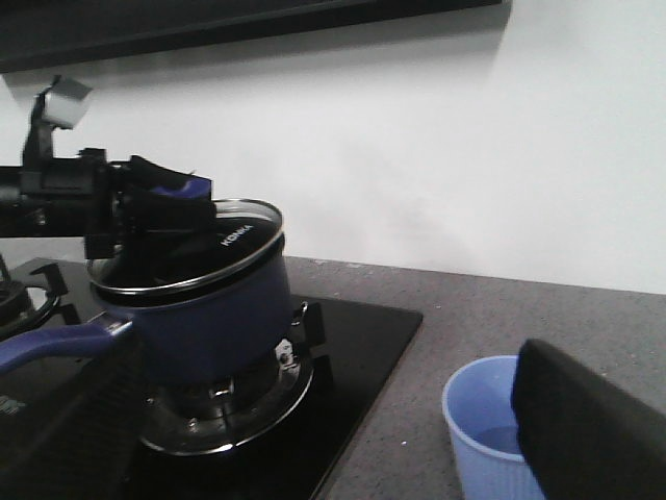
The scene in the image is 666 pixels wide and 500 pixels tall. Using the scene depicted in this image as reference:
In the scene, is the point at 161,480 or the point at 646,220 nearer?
the point at 161,480

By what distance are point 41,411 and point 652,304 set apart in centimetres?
58.4

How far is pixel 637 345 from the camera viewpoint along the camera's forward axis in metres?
0.48

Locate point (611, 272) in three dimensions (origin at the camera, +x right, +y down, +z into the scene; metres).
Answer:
(0.301, 0.037, 0.551)

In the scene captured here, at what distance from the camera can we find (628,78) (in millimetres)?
465

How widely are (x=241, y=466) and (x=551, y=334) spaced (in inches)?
12.44

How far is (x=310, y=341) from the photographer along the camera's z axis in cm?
51.8

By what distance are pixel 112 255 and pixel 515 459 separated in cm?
30.0

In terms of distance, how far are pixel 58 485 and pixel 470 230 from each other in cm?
56.9

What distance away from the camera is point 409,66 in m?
0.55

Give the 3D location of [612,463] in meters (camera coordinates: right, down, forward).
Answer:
(0.041, 0.033, 0.075)

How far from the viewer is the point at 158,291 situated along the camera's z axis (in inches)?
15.11

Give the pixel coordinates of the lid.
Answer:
(187,251)

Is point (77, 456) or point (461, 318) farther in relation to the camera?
point (461, 318)

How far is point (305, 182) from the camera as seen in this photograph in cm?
67.8

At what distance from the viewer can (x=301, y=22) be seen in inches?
20.39

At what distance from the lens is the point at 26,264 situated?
33.41 inches

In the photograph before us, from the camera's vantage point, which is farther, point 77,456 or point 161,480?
point 161,480
